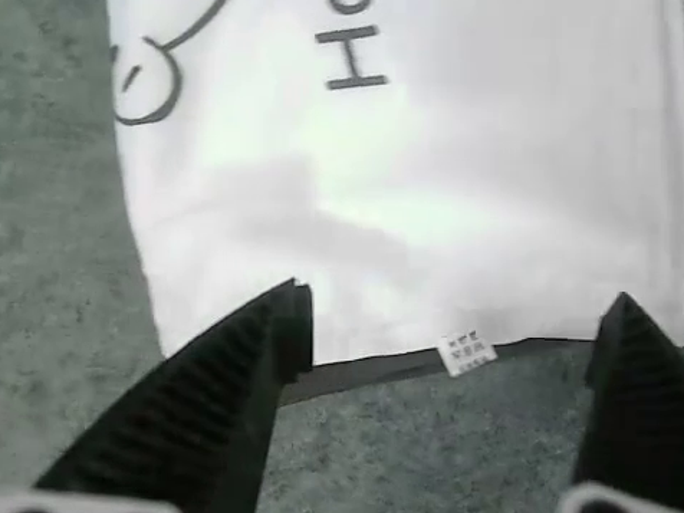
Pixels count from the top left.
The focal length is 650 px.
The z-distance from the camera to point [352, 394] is 26 cm.
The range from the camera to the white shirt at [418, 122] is 17 cm.
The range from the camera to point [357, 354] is 19 cm.
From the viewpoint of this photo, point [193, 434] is 9 cm away.
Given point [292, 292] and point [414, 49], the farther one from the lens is point [414, 49].
